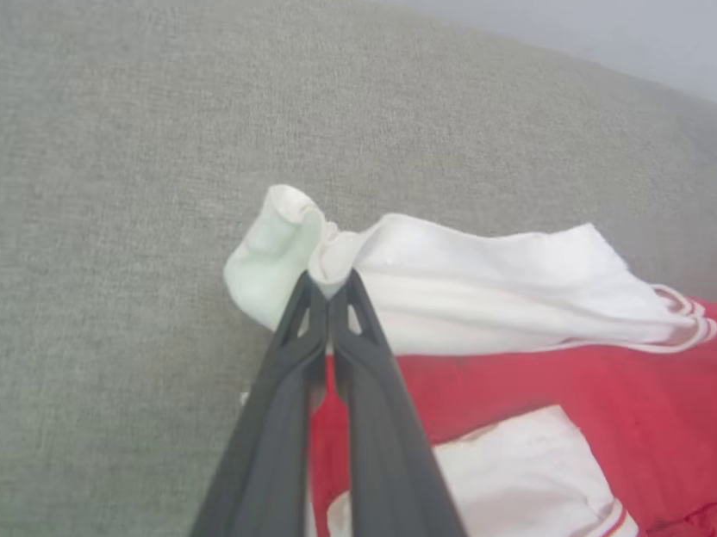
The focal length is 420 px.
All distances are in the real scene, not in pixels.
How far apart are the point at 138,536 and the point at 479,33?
399 millimetres

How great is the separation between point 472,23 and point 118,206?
19.58 inches

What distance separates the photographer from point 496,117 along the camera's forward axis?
29.7cm

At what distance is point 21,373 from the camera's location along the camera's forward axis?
15.7 centimetres

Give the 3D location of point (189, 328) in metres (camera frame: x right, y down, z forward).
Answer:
(-0.073, 0.025, 0.181)

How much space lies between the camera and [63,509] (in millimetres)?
147

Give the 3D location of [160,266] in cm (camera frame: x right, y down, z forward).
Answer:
(-8.9, -0.1, 18.7)

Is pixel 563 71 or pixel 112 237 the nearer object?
pixel 112 237

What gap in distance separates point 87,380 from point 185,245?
0.223 ft

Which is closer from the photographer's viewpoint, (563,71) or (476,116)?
(476,116)

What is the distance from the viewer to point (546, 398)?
222 millimetres

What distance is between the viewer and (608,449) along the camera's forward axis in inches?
8.67

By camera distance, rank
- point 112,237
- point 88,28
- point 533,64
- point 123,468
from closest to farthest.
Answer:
point 123,468, point 112,237, point 88,28, point 533,64

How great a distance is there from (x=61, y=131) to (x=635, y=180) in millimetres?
374

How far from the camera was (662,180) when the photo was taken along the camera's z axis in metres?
0.328

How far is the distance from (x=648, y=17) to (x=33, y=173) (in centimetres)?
68.1

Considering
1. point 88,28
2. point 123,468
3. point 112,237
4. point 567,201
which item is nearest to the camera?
point 123,468

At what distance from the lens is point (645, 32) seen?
0.538 meters

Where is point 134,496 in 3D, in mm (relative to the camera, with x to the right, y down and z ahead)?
(-83, 84, 155)

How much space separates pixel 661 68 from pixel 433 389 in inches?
26.27

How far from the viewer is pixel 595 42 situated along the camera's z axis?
0.550 m

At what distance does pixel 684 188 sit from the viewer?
1.091ft

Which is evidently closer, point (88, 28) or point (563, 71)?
point (88, 28)
